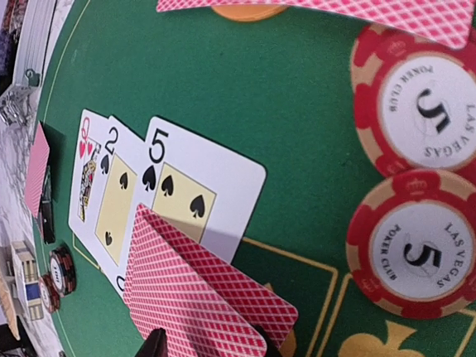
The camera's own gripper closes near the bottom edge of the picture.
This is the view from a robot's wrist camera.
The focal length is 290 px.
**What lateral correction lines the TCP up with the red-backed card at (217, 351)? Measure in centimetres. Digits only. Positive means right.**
+0.3

